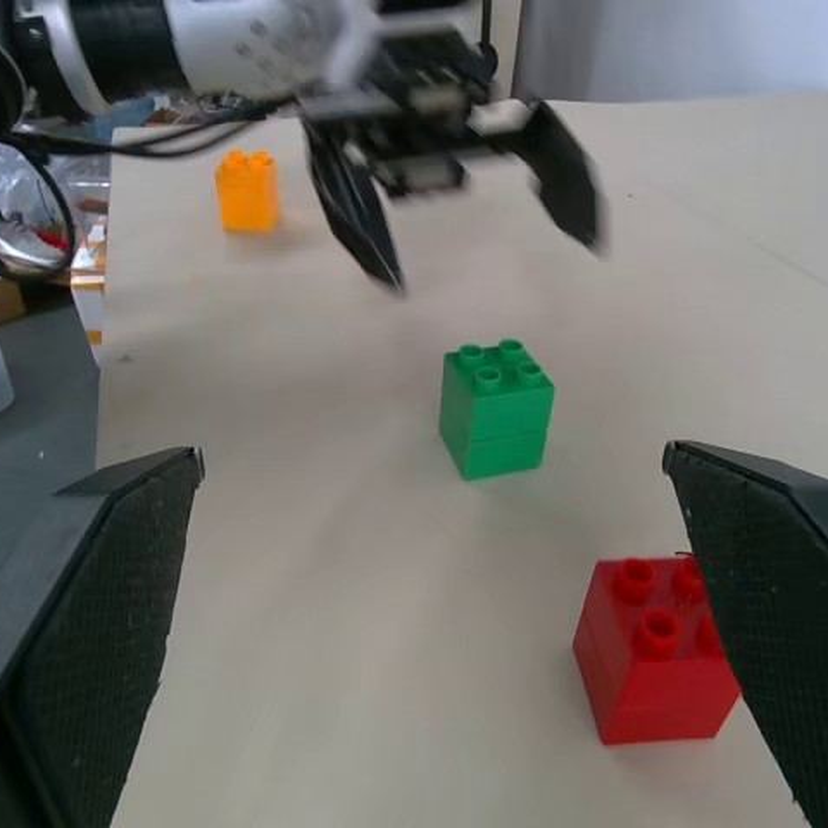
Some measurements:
Prompt: Please check if the orange-yellow cube seen at (245, 190)'s width goes beyond 2 cm. Format: JSON
Response: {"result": true}

